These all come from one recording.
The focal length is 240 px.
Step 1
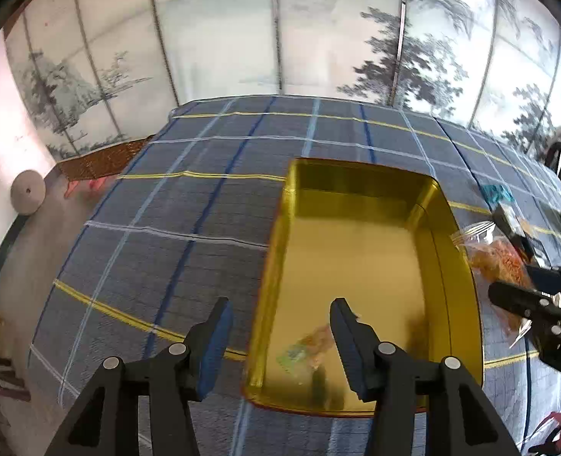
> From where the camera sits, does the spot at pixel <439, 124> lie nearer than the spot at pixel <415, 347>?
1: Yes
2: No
2
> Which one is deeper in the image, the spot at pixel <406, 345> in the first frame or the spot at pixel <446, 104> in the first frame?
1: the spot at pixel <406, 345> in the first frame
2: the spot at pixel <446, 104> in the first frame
2
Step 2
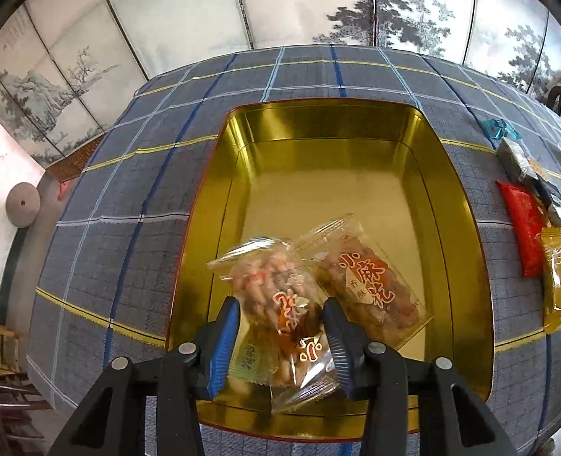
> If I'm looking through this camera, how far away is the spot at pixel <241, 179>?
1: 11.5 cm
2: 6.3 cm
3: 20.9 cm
3
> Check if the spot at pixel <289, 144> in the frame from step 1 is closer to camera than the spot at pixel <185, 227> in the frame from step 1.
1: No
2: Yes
1
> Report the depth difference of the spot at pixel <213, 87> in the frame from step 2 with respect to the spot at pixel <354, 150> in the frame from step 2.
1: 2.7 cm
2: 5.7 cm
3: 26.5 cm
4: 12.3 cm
4
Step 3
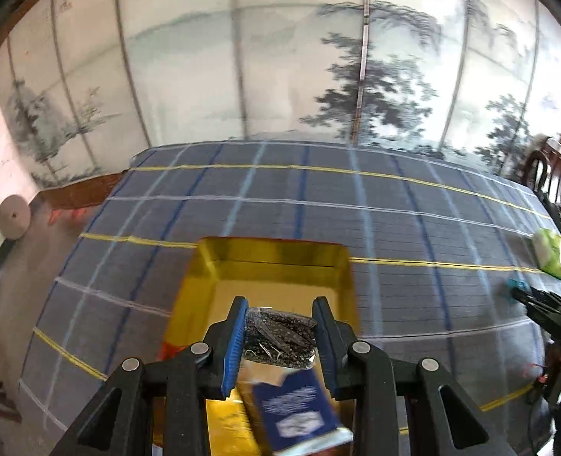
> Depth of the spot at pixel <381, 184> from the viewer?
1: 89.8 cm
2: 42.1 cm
2
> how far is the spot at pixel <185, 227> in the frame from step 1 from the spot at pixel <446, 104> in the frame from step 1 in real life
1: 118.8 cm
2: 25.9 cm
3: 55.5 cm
1
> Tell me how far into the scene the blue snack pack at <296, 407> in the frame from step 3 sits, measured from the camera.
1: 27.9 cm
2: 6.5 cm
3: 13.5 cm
3
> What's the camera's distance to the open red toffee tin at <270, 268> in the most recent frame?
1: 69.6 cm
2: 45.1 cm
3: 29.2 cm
3
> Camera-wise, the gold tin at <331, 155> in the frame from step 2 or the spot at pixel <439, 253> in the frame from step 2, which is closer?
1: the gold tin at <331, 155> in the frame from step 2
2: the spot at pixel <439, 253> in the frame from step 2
2
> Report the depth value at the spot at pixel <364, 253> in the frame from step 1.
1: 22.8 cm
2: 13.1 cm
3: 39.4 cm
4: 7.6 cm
1
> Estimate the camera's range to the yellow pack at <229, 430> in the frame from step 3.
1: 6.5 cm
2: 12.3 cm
2
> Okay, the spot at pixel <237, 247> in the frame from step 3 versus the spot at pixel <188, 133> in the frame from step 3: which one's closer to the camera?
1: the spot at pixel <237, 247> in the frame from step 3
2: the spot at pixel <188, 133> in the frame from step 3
1
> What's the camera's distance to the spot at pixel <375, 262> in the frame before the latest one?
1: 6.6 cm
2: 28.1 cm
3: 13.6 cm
3
